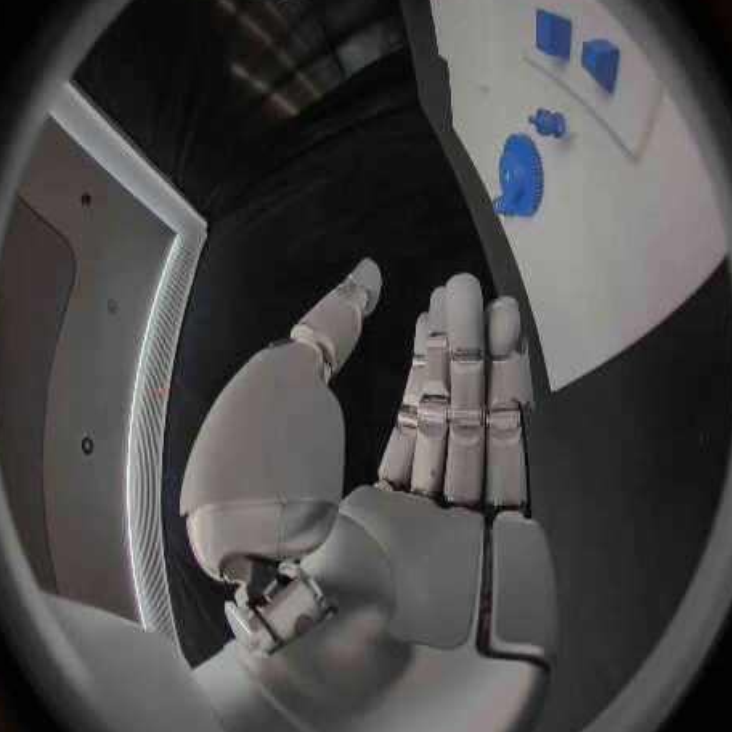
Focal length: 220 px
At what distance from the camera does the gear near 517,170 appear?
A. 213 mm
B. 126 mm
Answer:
B
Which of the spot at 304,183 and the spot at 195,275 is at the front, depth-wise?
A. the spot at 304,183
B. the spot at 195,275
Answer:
A
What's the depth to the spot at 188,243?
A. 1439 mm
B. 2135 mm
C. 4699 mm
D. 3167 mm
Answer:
A
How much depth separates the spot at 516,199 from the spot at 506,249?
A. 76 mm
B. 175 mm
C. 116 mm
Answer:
C
